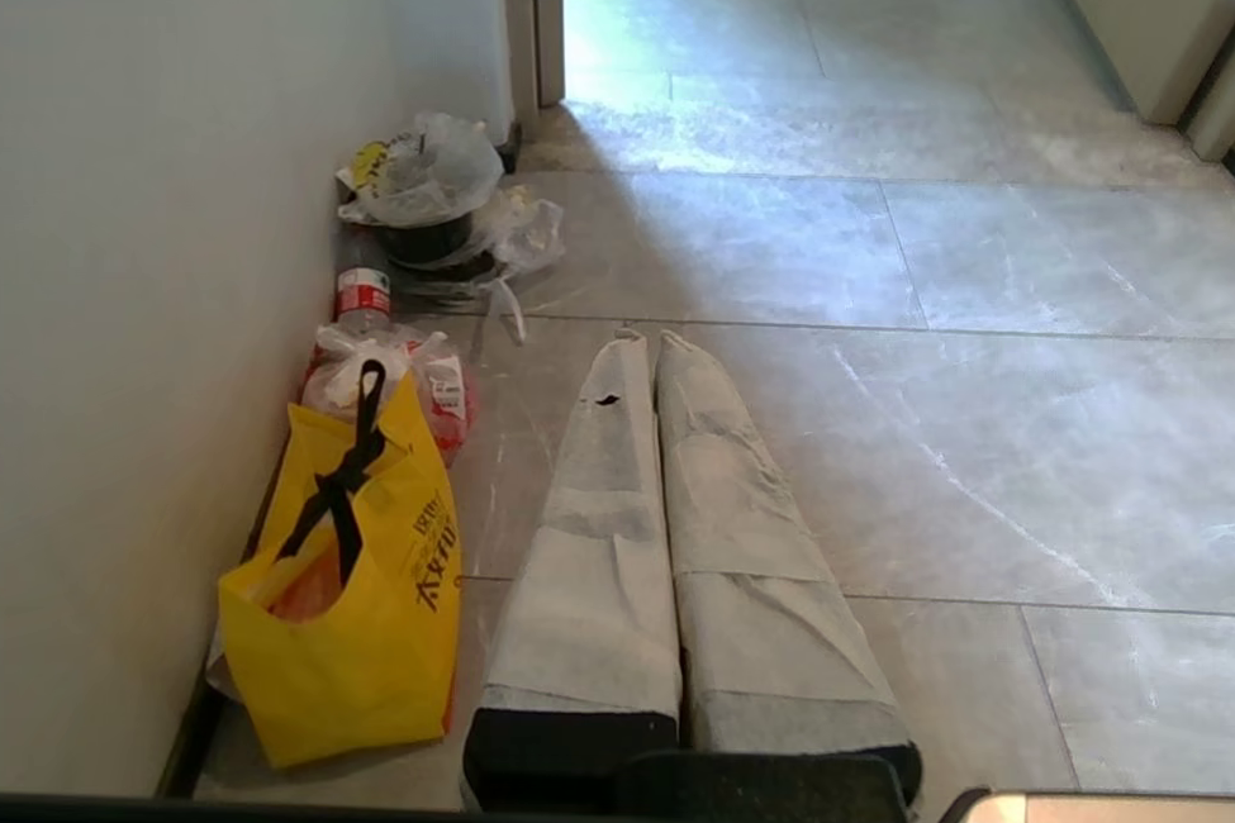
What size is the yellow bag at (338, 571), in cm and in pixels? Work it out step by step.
Actual span ≈ 28.4 cm
Endpoints: (309, 411), (370, 746)
Apparent span = sqrt((370 - 309)^2 + (746 - 411)^2) = 341 px
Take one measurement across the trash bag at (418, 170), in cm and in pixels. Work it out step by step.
Actual span ≈ 19.5 cm
Endpoints: (351, 170), (502, 170)
Apparent span = 502 - 351 = 151 px
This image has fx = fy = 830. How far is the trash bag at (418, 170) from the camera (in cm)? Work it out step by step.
Depth = focal length * actual span / apparent span = 830 * 19.5 / 151 = 107.2 cm
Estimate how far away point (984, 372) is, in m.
1.06
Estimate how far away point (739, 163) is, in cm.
140.5
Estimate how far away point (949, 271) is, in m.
1.21
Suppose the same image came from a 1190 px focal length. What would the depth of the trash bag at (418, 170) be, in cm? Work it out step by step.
Depth = focal length * actual span / apparent span = 1190 * 19.5 / 151 = 153.7 cm
